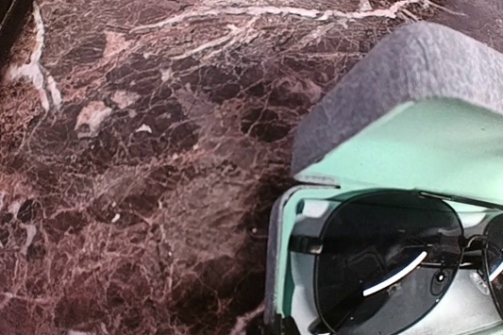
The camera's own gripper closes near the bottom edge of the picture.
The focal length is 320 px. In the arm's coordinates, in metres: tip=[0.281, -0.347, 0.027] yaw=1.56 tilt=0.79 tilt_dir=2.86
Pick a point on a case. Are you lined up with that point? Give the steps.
Case: at (410, 95)
Where the gripper would land if lowered straight down: (262, 322)
Gap right in the image ≈ 0.006 m
Gap up in the image ≈ 0.045 m
Image right, in the arm's axes = (cos(yaw), sin(yaw)) = (cos(1.56), sin(1.56)) = (0.011, 1.000)
Image up, in the arm's axes = (-sin(yaw), cos(yaw)) = (-1.000, 0.011)
Move = gap right × image right + gap up × image up = 0.006 × (0.011, 1.000) + 0.045 × (-1.000, 0.011) = (-0.045, 0.006) m
Target = tip + move = (0.281, -0.347) + (-0.045, 0.006) = (0.236, -0.341) m
Length of the move = √((-0.045)² + 0.006²) = 0.045 m
Lined up (within 0.02 m)? 0.045 ≥ 0.02, so no
